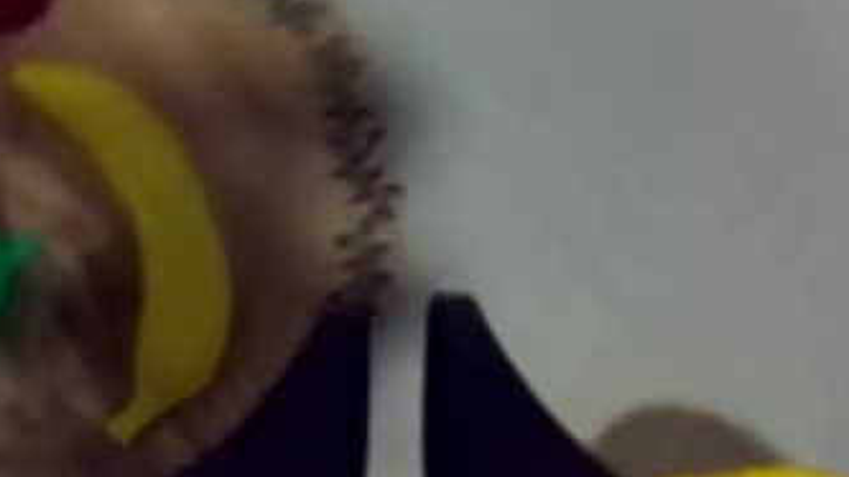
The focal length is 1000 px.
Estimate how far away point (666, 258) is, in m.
0.426
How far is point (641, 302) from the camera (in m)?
0.418
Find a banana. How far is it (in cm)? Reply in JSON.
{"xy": [95, 108], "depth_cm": 33.7}
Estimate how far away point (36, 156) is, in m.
0.355
